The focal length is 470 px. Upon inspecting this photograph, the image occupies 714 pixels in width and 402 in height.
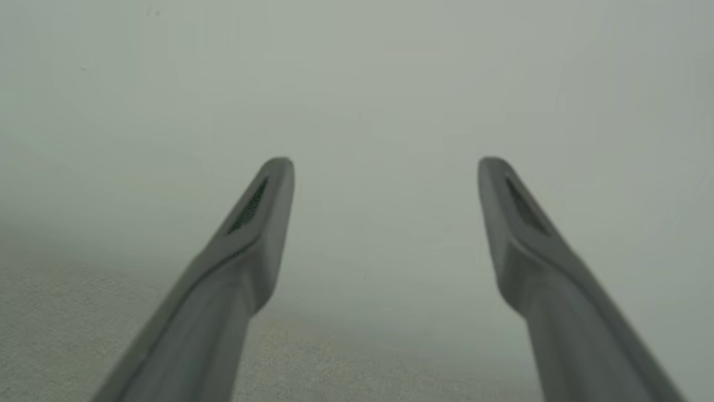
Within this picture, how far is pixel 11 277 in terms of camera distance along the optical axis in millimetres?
454

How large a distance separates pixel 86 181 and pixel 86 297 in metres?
0.28

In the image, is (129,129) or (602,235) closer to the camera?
(602,235)

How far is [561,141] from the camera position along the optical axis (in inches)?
18.66

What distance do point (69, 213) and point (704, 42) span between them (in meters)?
0.82

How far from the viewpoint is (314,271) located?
24.06 inches

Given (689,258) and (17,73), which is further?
(17,73)

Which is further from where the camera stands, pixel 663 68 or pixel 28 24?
pixel 28 24

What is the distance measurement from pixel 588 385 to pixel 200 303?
0.06 meters

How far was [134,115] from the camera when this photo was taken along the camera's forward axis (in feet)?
1.98

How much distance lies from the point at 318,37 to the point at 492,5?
7.49 inches

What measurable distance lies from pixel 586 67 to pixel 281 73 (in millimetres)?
331

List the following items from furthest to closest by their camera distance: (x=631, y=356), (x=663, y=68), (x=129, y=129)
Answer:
1. (x=129, y=129)
2. (x=663, y=68)
3. (x=631, y=356)

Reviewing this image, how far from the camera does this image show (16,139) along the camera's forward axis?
676 mm

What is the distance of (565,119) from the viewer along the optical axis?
465mm

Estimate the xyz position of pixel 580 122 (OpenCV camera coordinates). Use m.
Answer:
(0.232, -0.082, 0.462)

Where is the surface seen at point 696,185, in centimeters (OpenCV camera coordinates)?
(34.9, -1.5, 45.5)

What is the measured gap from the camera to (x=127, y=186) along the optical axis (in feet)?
2.12

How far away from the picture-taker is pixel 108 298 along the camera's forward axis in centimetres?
44.4

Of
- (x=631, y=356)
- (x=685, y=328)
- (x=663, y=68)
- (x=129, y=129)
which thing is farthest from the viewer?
(x=129, y=129)

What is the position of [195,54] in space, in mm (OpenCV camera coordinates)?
(-196, -178, 552)

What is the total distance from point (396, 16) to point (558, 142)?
0.714 ft

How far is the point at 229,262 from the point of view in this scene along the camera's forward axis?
8.2cm
